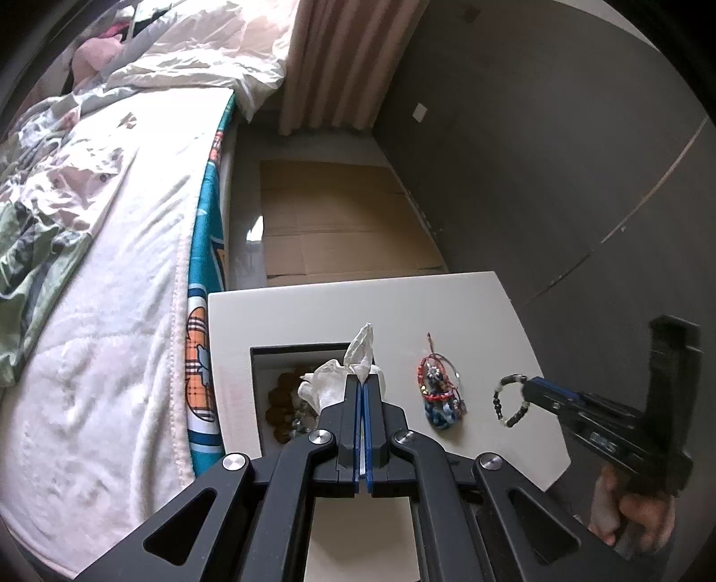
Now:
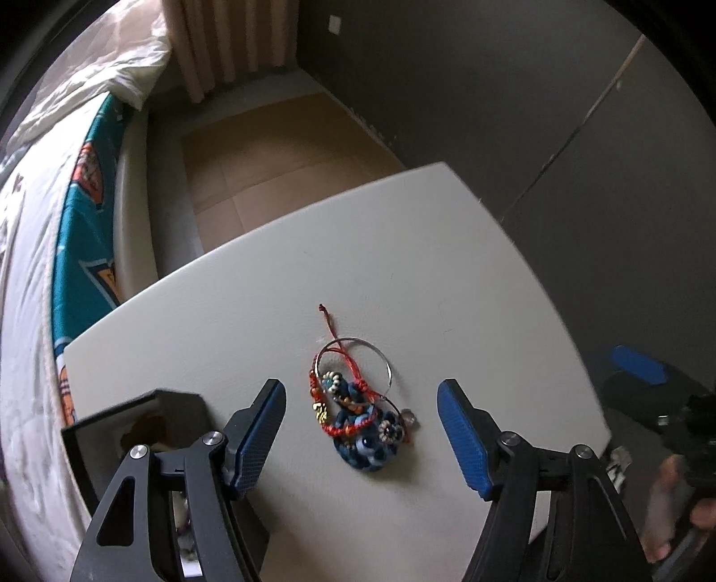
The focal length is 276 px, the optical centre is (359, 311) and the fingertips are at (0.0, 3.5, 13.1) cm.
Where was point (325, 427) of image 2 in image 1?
[426, 396]
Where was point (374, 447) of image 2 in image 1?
[452, 410]
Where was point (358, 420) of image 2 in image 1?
[446, 394]
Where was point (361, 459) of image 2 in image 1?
[441, 419]
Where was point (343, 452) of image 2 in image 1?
[432, 412]
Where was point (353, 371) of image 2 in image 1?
[443, 370]
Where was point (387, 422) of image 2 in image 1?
[457, 401]
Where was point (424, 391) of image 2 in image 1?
[470, 393]
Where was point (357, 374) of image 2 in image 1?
[444, 373]
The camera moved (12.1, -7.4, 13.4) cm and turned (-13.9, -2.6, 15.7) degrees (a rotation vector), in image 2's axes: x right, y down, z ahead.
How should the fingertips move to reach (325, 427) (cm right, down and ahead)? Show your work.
Match in image 1: (426, 396)
Lens distortion: too large to triangulate
Estimated depth ~ 15.9 cm
Right of the camera ~ -2.1 cm
Down from the camera ~ 7.2 cm
From the fingertips = (right, down, depth) - fingertips = (-2.1, 7.2, 15.9) - (0.0, 3.5, 13.1) = (-2.1, 3.7, 2.8) cm
Between the fingers? no
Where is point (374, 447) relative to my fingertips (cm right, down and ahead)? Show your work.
Match in image 1: (452, 410)
Lens distortion: small
Without the rotation = (452, 410) rotated by (13.9, 2.6, -15.7) degrees = (476, 312)
Disparity in y = 312 - 447 = -135 px
Pixels from centre = 312 - 311 = 1 px
Depth = (focal length * move down - pixels from centre * move ahead) / disparity = (276 * (-7.4) - 1 * 13.4) / (-135) = (-2042.4 - 13.4) / (-135) = -2055.8 / (-135) = 15.2 cm
Right of the camera ~ 0.9 cm
Down from the camera ~ 8.2 cm
From the fingertips = (right, down, depth) - fingertips = (0.9, 8.2, 15.2) - (0.0, 3.5, 13.1) = (0.9, 4.7, 2.1) cm
Between the fingers? no
